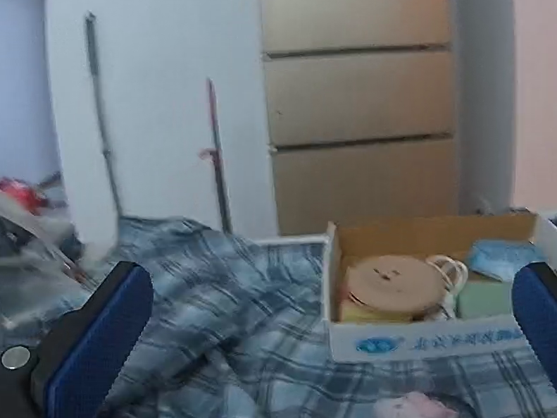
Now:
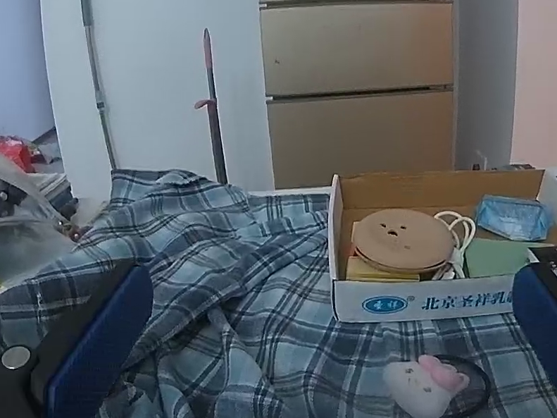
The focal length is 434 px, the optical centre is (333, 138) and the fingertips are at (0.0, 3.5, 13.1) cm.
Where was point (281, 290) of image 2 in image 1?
[277, 333]
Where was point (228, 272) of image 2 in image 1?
[227, 315]
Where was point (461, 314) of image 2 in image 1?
[451, 354]
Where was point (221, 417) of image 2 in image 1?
out of view
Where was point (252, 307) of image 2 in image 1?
[250, 348]
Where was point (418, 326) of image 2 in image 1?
[409, 365]
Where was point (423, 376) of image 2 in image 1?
[411, 411]
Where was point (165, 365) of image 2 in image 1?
[165, 400]
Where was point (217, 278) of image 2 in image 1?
[217, 321]
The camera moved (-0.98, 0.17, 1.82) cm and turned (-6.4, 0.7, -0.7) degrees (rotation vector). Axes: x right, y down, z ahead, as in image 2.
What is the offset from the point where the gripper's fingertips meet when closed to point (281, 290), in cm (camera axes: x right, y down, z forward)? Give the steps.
Same point in image 1: (277, 333)
Lens distortion: too large to triangulate
Estimated depth ≈ 33.4 cm
Right of the camera ≈ -4.2 cm
Down from the camera ≈ 12.3 cm
Offset = (right, down, depth) - fingertips = (-4.2, 12.3, 33.4) - (0.0, 3.5, 13.1) = (-4.2, 8.8, 20.3) cm
If I closed now, would that point be between the fingertips? no
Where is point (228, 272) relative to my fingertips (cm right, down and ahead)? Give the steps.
Same point in image 1: (227, 315)
Lens distortion: too large to triangulate
Estimated depth ≈ 33.5 cm
Right of the camera ≈ -8.6 cm
Down from the camera ≈ 10.9 cm
Offset = (right, down, depth) - fingertips = (-8.6, 10.9, 33.5) - (0.0, 3.5, 13.1) = (-8.6, 7.4, 20.4) cm
If I closed now, would that point be between the fingertips? no
